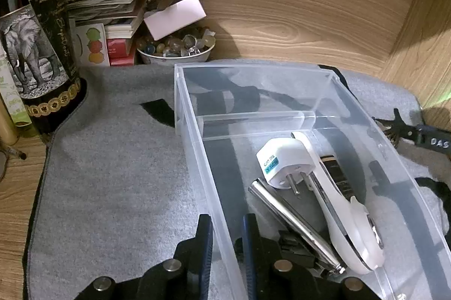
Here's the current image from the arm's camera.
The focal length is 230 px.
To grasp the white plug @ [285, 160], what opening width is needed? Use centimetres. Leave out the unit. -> 4.4
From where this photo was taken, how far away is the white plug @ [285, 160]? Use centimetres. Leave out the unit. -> 17.5
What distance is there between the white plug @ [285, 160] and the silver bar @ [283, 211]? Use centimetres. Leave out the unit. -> 3.9
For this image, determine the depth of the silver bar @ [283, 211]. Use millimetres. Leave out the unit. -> 169
